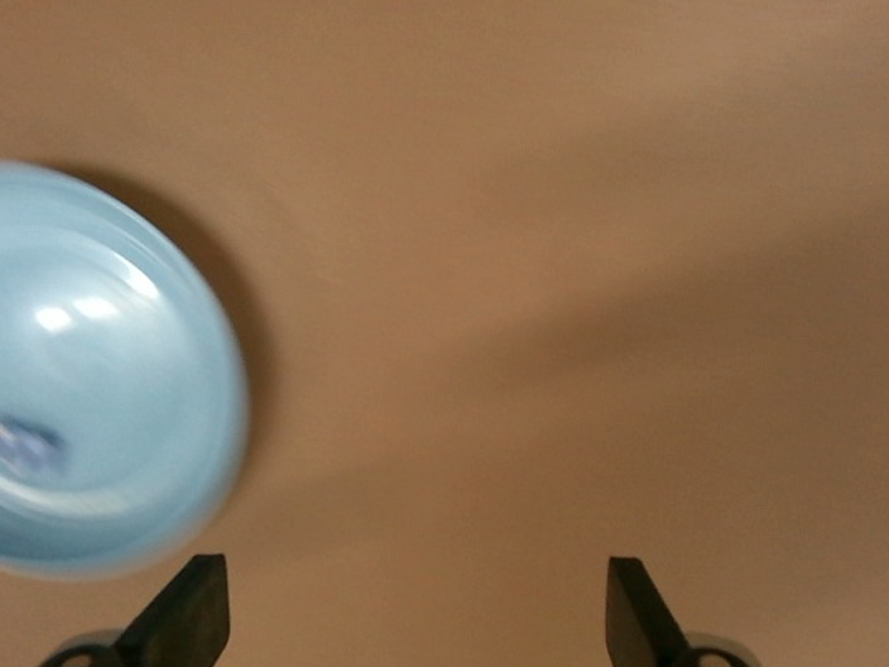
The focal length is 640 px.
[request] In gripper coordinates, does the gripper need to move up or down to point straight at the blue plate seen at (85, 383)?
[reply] Move the gripper up.
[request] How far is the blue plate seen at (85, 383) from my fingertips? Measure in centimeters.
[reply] Close to 24.1 cm.
